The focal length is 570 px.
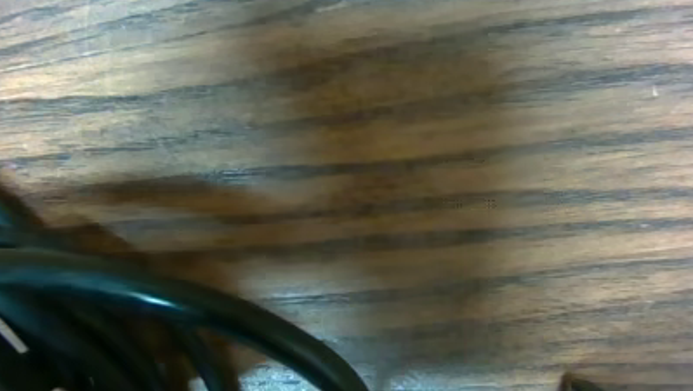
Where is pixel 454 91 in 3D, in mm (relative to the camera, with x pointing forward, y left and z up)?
(86, -16, 16)

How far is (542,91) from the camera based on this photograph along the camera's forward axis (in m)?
0.086

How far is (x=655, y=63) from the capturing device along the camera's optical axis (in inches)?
3.34

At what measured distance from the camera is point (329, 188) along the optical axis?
90 mm

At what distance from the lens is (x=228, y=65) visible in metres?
0.085

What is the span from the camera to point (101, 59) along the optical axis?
85mm

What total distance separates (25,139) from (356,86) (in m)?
0.054

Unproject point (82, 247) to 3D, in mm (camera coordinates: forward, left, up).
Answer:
(93, 45, -9)

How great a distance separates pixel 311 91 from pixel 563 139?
0.039 m

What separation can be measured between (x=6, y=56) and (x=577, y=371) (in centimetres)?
10.7

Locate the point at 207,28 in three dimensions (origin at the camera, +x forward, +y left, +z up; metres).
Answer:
(0.084, 0.021, 0.025)

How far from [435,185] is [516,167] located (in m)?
0.013

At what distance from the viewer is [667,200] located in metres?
0.090

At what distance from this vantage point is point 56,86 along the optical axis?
8.6cm

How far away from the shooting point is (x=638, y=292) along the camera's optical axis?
0.309 feet

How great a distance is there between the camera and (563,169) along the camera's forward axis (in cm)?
8.9

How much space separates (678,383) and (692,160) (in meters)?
0.039

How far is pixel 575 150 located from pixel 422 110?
24 millimetres
